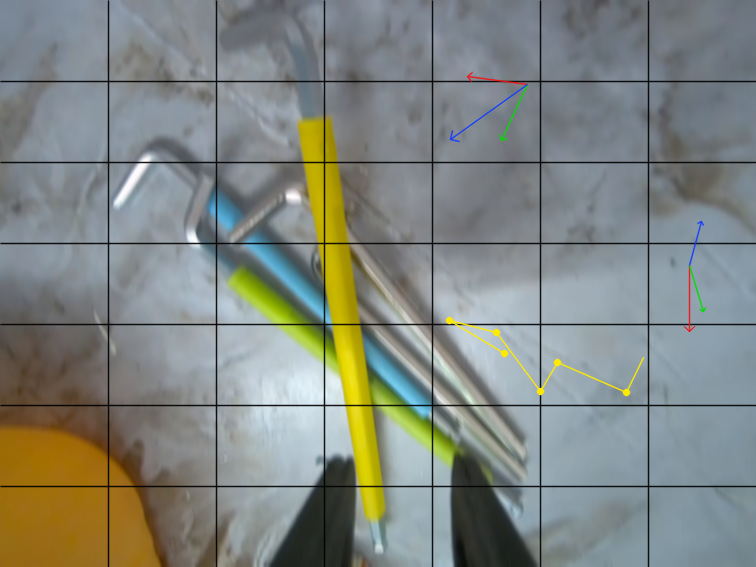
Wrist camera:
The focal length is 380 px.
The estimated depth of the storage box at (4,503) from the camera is 0.12 meters.
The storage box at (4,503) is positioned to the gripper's left.
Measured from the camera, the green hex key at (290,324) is 0.13 meters away.
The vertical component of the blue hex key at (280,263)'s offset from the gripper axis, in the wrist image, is 0.03 meters up.
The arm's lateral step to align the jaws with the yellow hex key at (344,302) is 0.02 meters to the left.
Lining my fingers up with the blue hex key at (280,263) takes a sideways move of 0.04 meters to the left.
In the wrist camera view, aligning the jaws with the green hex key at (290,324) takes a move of 0.04 meters to the left and 0.01 meters up.
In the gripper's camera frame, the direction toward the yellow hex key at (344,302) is up.
